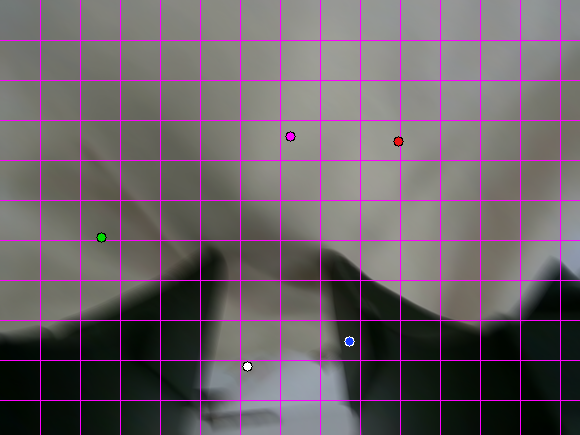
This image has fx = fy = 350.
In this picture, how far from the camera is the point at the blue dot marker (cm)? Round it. roughly 10 centimetres
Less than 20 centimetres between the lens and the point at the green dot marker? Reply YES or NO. YES
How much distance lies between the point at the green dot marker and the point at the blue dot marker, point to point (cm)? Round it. roughly 10 centimetres
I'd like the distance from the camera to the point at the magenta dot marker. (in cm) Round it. roughly 13 centimetres
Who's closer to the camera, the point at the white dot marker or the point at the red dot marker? the point at the red dot marker
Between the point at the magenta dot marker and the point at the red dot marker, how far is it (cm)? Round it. roughly 5 centimetres
